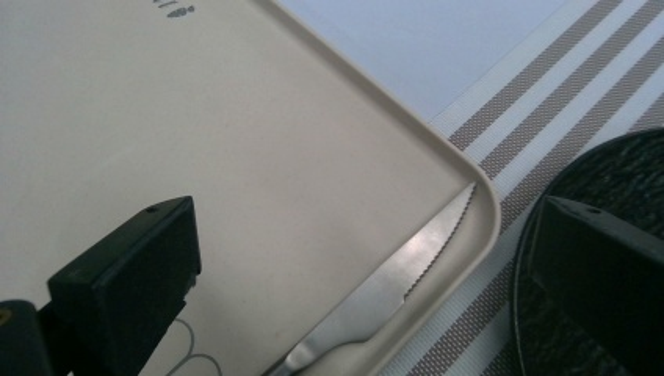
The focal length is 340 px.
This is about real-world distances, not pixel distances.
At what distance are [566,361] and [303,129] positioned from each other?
16.9 cm

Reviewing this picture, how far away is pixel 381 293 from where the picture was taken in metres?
0.165

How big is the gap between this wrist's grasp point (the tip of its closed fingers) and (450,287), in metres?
0.075

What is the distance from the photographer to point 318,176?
191mm

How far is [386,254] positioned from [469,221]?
0.154 ft

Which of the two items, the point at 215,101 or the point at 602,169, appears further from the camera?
the point at 215,101

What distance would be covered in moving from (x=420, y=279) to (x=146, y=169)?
0.537 feet

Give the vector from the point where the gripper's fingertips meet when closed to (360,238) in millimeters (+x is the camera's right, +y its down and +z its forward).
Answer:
(7, 20, 65)

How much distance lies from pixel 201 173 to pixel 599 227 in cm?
18.1

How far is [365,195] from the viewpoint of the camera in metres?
0.186

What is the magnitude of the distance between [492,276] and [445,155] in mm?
67

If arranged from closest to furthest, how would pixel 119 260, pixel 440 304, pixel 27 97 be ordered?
pixel 119 260 < pixel 440 304 < pixel 27 97

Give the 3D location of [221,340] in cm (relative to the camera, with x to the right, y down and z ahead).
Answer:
(-5.2, 7.3, 16.2)

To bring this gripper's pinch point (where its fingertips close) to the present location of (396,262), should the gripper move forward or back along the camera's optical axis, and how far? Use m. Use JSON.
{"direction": "forward", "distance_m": 0.058}

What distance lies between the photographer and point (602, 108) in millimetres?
202

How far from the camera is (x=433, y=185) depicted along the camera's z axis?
186mm

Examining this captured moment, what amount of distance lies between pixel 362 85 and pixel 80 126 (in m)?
0.176

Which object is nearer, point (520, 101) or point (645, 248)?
point (645, 248)

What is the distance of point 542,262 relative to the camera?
8.8cm

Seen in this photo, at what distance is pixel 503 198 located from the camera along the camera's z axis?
18.5 centimetres

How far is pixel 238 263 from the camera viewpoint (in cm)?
17.5

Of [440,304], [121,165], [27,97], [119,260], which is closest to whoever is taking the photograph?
[119,260]

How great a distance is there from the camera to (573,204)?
0.083 metres

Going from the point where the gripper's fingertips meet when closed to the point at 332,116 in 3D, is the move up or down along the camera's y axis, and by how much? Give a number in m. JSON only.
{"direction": "up", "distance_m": 0.049}

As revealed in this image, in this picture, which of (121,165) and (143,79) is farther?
(143,79)

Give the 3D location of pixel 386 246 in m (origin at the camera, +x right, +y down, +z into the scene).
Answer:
(0.028, 0.031, 0.176)

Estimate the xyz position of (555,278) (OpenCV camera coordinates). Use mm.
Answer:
(56, 23, 84)
